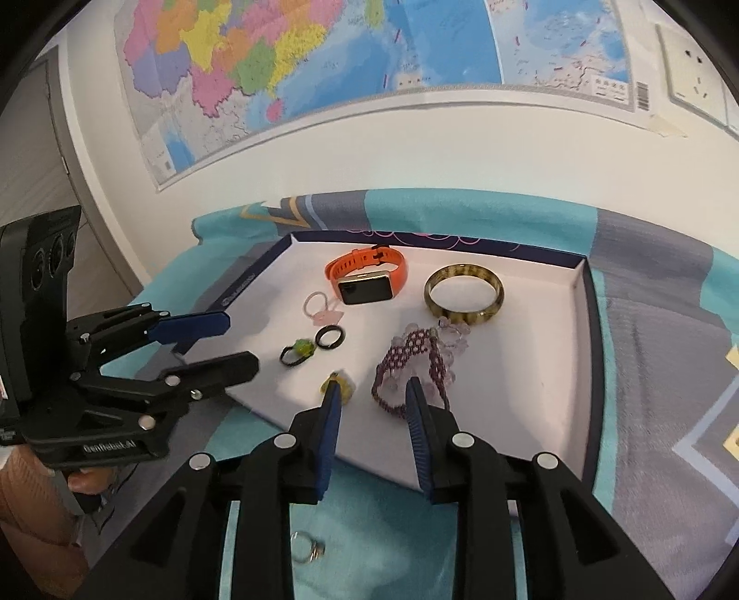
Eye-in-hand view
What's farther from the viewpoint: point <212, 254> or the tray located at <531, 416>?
Point <212, 254>

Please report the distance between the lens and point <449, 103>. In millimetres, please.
208 millimetres

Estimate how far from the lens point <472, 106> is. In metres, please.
0.200 metres

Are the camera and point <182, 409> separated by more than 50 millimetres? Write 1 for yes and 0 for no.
1

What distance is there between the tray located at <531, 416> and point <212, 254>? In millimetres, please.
488 millimetres

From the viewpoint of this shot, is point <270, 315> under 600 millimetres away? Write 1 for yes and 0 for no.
1

